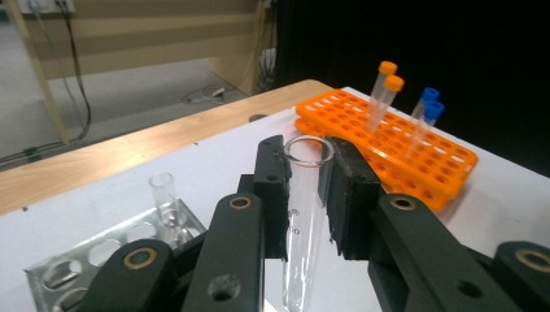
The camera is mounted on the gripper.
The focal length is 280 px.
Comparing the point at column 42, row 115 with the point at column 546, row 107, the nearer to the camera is the point at column 546, row 107.
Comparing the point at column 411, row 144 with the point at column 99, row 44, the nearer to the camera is the point at column 411, row 144.
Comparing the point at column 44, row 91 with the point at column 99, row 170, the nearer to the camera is the point at column 99, row 170.
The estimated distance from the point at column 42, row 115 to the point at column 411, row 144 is 194 cm.
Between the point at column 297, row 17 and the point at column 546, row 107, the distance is 101 cm.
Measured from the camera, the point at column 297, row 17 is 135 cm away.
